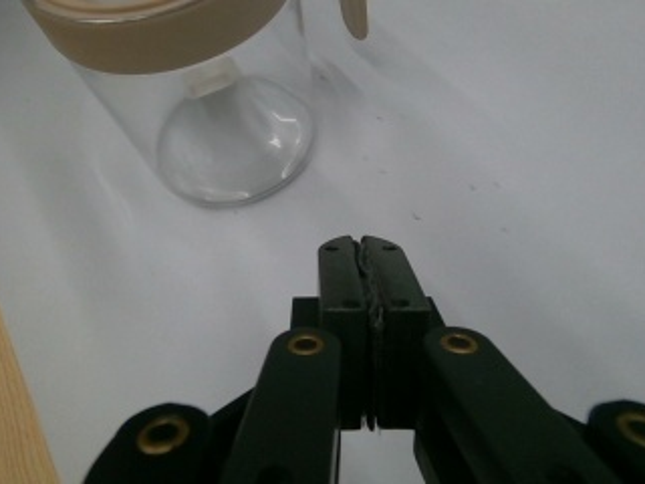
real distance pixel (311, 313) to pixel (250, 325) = 8.1 centimetres
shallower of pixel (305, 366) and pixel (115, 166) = Pixel (305, 366)
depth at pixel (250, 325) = 16.5 centimetres
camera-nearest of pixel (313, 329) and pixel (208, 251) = Pixel (313, 329)
